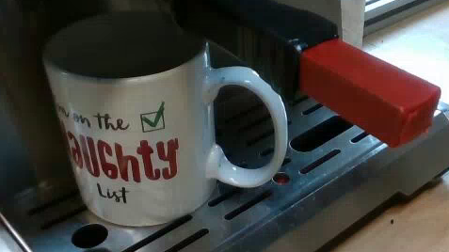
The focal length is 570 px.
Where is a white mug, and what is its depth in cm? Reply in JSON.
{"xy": [135, 86], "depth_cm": 26.7}
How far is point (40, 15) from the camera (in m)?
0.292
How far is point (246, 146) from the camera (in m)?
0.381
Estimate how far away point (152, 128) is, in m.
0.283
